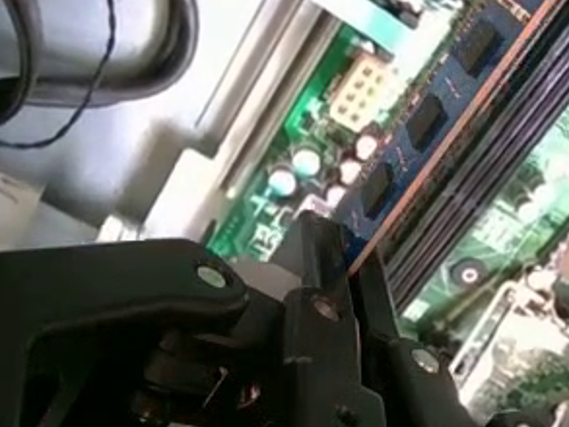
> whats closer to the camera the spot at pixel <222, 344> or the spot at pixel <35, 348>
The spot at pixel <35, 348>
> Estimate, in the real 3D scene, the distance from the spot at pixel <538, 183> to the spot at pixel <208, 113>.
107 millimetres
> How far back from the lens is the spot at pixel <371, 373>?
120 millimetres
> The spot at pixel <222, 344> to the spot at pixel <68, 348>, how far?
26 millimetres
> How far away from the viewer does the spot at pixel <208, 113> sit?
251 millimetres
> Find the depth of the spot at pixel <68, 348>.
88 millimetres
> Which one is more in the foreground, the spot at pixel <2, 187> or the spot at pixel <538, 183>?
The spot at pixel <2, 187>
